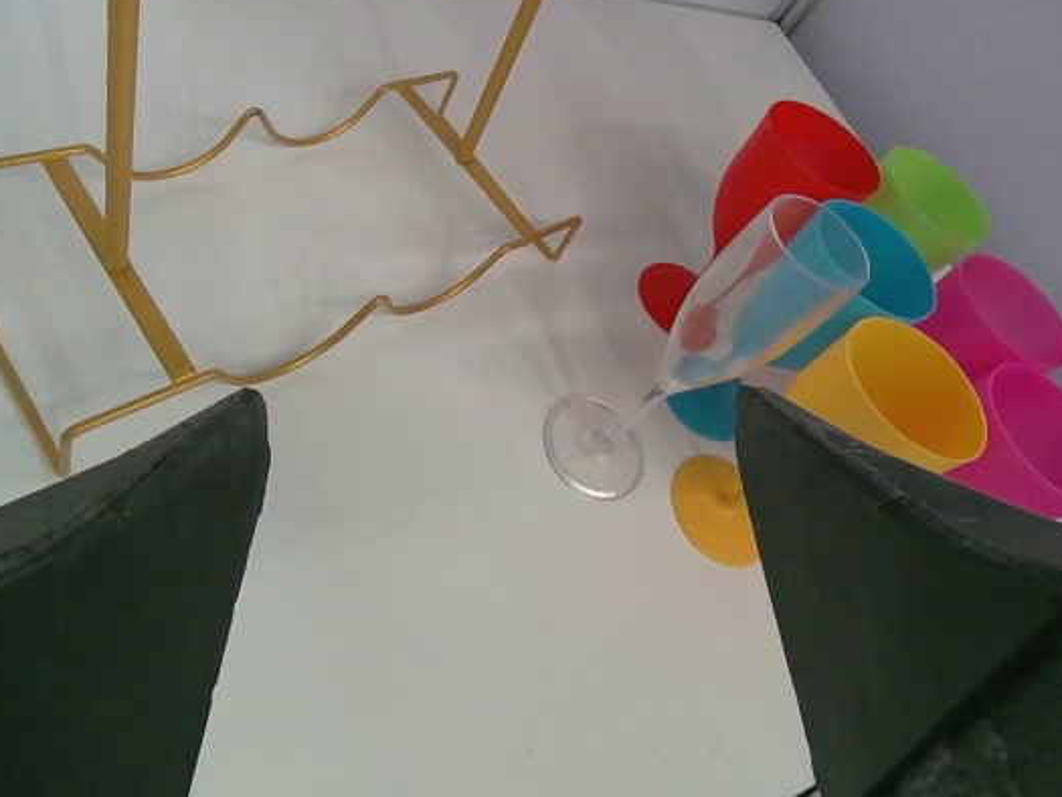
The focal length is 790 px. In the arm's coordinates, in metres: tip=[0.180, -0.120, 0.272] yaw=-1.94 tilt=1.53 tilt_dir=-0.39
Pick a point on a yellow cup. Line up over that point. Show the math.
Yellow cup: at (885, 383)
Going straight down, the gripper lands at: (269, 690)
Offset right in the image ~ 0.275 m
Offset up in the image ~ 0.145 m
Image right, in the arm's axes = (cos(yaw), sin(yaw)) = (cos(-1.94), sin(-1.94)) = (-0.361, -0.933)
Image up, in the arm's axes = (-sin(yaw), cos(yaw)) = (0.933, -0.361)
Move = offset right * image right + offset up * image up = 0.275 * (-0.361, -0.933) + 0.145 * (0.933, -0.361) = (0.036, -0.309) m
Target = tip + move = (0.180, -0.120) + (0.036, -0.309) = (0.216, -0.429) m
Length of the move = sqrt(0.036**2 + (-0.309)**2) = 0.311 m
Lined up already (within 0.02 m)? 0.311 >= 0.02, so no
